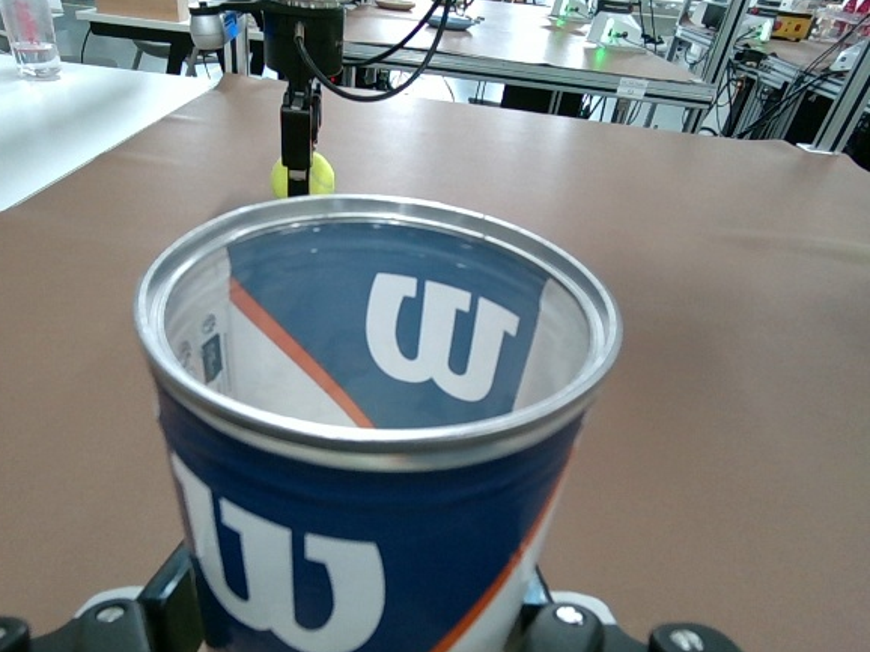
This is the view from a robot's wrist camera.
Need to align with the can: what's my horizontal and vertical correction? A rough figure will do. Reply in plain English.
1cm right and 5cm up, then it's aligned.
